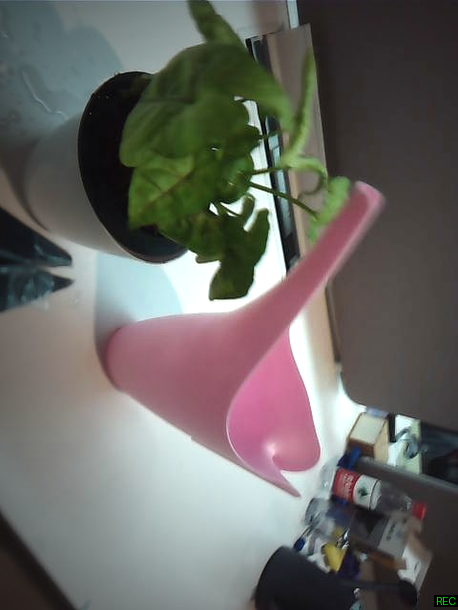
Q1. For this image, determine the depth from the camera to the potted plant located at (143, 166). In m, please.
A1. about 0.232 m

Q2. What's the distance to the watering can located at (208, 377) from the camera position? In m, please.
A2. about 0.326 m

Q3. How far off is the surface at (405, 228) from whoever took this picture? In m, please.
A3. about 0.748 m

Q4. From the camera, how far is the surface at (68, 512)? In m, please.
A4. about 0.462 m

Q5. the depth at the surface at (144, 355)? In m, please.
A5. about 0.409 m

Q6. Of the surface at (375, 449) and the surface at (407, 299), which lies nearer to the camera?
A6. the surface at (407, 299)

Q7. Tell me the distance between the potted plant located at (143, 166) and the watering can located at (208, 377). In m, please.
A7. about 0.160 m

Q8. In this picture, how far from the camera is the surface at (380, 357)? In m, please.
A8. about 0.945 m

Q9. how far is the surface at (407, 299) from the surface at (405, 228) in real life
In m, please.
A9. about 0.146 m

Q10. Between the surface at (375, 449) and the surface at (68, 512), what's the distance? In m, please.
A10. about 0.876 m

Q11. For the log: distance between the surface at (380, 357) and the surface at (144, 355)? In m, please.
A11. about 0.677 m

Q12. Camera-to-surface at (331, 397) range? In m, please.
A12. about 1.035 m

